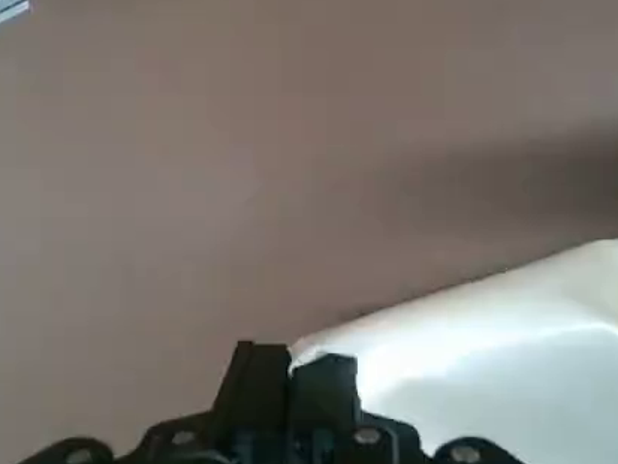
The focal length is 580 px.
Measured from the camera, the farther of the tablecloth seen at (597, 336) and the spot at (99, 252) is the spot at (99, 252).
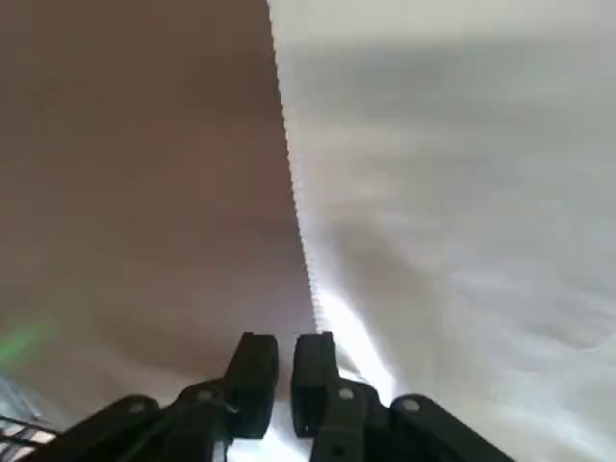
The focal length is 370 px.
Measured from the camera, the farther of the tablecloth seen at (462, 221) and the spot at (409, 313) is the spot at (409, 313).
